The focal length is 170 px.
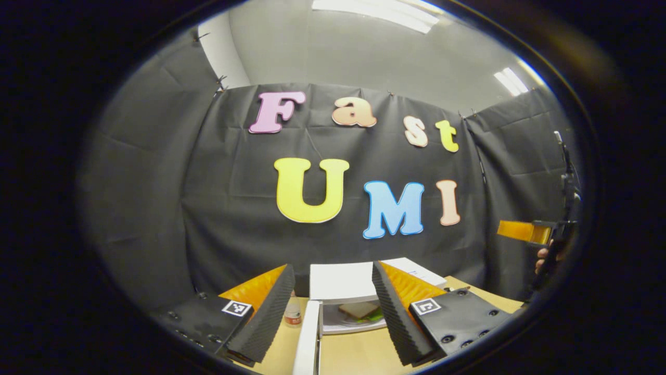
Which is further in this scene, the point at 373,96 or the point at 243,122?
the point at 373,96

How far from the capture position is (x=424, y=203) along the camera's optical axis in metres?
0.836

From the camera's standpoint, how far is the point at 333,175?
0.783 metres

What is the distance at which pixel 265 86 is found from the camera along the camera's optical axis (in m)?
0.816

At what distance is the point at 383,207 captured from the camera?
31.52 inches

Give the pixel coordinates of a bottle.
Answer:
(292, 314)

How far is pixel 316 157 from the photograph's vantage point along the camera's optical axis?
31.32 inches

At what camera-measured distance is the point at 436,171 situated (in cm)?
88.6

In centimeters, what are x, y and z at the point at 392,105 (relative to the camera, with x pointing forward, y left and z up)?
(92.3, -39.2, 64.2)

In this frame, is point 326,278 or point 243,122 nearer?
point 326,278

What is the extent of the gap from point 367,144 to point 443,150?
57.7cm

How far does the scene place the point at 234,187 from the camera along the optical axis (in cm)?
68.2

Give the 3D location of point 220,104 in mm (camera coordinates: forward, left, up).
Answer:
(735, 715, 624)

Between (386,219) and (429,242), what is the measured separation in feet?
1.102

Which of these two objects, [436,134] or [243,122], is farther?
[436,134]

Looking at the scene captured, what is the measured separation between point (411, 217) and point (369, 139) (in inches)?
21.12

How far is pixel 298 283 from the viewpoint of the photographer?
672 millimetres

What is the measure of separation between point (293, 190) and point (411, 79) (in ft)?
7.849
